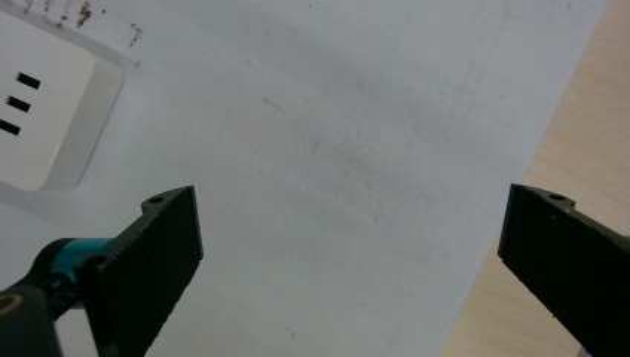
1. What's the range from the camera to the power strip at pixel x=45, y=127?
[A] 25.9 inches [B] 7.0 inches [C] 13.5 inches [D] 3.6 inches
[B] 7.0 inches
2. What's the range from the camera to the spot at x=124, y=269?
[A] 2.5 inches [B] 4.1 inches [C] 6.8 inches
[A] 2.5 inches
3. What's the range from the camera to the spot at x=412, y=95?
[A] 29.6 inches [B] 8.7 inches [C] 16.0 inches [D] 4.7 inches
[B] 8.7 inches
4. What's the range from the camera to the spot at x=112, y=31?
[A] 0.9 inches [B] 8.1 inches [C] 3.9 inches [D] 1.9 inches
[B] 8.1 inches
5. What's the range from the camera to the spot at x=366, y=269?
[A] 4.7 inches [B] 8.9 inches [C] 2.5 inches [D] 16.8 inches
[B] 8.9 inches
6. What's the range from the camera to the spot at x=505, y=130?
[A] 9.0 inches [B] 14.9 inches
[A] 9.0 inches
